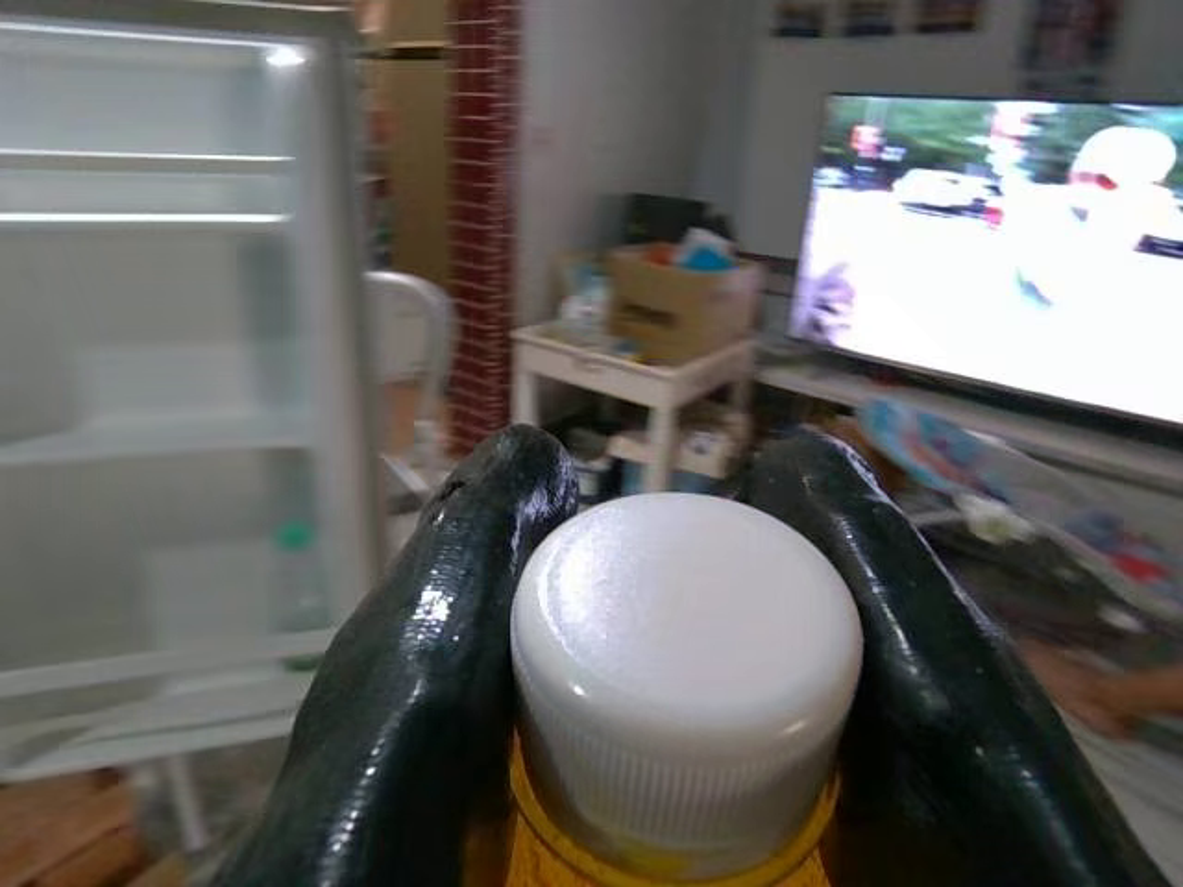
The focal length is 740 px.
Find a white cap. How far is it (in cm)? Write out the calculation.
Position in the image: (688, 638)
Edges: (515, 654), (846, 713)
Apparent size = sqrt((846 - 515)^2 + (713 - 654)^2) = 336 px
True size ≈ 2.7 cm
Distance from the camera = focal length * true size / apparent size = 740 * 2.7 / 336 = 5.9 cm
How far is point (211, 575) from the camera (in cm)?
82.9
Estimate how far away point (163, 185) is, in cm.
61.5
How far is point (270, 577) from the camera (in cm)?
83.7
